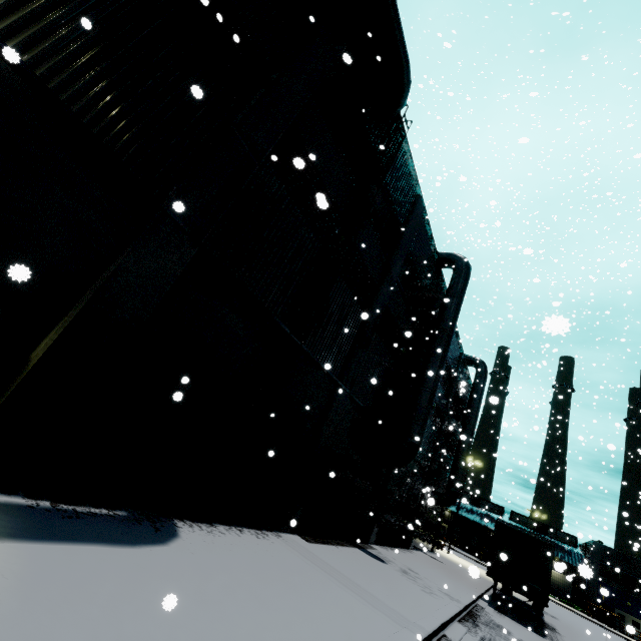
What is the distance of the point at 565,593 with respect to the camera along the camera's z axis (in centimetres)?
5456

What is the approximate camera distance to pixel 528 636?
44.5 feet

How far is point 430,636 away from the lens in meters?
7.34

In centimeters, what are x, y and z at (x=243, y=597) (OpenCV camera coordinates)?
(-117, 423, 489)

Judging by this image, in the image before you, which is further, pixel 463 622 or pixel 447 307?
pixel 447 307

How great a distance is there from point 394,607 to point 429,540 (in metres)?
22.3

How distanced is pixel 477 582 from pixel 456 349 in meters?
15.6

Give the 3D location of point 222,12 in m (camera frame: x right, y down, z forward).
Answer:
(-1.97, -6.22, 6.47)

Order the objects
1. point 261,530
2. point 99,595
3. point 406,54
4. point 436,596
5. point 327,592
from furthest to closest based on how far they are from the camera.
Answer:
point 436,596 → point 406,54 → point 261,530 → point 327,592 → point 99,595

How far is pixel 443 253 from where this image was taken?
19.4 m

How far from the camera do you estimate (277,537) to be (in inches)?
355

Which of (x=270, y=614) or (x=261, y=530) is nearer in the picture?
(x=270, y=614)

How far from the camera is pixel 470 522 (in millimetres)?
65250

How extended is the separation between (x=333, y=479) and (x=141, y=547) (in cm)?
852

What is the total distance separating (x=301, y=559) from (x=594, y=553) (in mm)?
67890

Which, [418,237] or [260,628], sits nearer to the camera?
[260,628]

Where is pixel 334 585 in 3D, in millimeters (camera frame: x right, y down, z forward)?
(310, 6073, 7348)

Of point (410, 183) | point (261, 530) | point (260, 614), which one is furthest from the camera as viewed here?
point (410, 183)

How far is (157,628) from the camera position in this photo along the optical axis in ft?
11.1

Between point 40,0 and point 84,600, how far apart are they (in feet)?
24.4

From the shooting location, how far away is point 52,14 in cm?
447

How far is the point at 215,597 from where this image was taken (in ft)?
14.8

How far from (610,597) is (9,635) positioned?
7449cm
